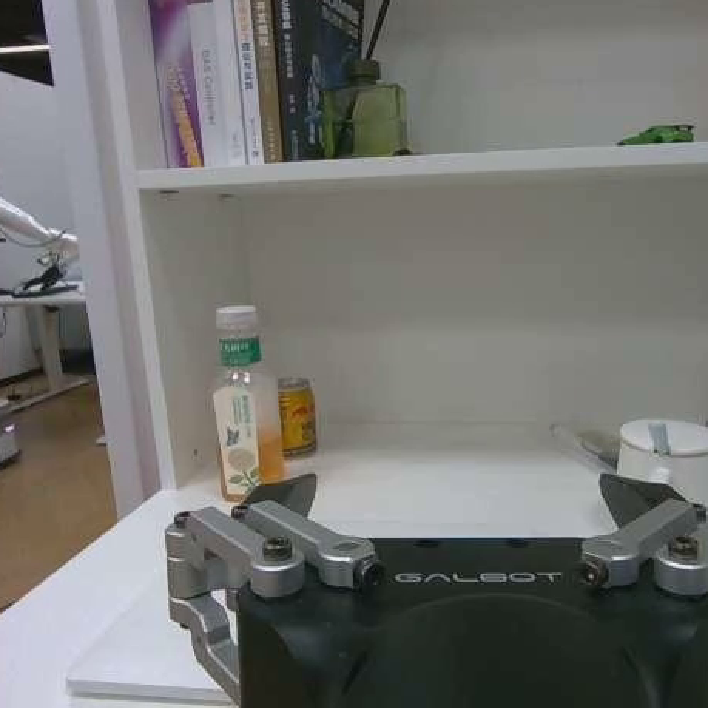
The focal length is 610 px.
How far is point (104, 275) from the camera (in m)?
0.895
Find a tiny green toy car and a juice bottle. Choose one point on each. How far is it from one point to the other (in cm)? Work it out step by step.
Tiny green toy car: pixel (667, 133), depth ≈ 58.8 cm
Juice bottle: pixel (246, 391), depth ≈ 61.5 cm
Gap in the image plane ≈ 48.7 cm
Depth gap = 61.5 − 58.8 = 2.7 cm
Total distance = √(gap in the image plane² + depth gap²) = √(48.7² + 2.7²) = 48.8 cm
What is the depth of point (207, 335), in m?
0.753
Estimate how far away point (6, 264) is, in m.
3.931
